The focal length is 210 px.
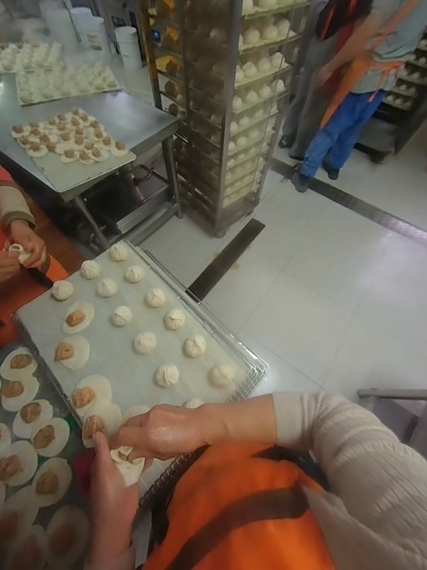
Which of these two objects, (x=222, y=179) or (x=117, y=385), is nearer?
(x=117, y=385)

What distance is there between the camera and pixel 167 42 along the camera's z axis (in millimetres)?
1011

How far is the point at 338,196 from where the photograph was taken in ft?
6.895

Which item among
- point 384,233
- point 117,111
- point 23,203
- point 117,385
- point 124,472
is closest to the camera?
point 124,472

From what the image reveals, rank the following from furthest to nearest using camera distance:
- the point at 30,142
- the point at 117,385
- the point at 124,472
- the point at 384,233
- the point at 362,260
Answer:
the point at 384,233 → the point at 362,260 → the point at 30,142 → the point at 117,385 → the point at 124,472

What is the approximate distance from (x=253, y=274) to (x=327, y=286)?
1.809 feet

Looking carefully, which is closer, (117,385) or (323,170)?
(117,385)

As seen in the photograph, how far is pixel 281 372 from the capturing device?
50.53 inches

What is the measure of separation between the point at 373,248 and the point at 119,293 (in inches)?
80.79

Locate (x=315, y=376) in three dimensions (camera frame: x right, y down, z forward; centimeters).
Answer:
(67.9, 60.9, 140.1)

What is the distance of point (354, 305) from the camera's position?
61.84 inches

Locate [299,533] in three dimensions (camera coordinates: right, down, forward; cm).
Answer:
(7.9, 22.9, 19.4)

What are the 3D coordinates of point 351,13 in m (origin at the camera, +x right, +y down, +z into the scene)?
(0.881, -1.734, 1.344)

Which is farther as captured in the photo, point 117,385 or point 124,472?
point 117,385

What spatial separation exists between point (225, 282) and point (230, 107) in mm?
1027

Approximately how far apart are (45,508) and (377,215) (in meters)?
2.728

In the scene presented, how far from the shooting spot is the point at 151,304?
0.610 metres

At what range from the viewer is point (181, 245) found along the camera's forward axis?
5.487 feet

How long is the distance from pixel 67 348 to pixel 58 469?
0.937 feet

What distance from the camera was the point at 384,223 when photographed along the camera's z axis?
6.523 ft

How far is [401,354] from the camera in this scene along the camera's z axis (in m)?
1.439

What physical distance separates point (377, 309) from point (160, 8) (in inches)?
84.02

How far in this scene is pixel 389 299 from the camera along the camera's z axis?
1.620 m
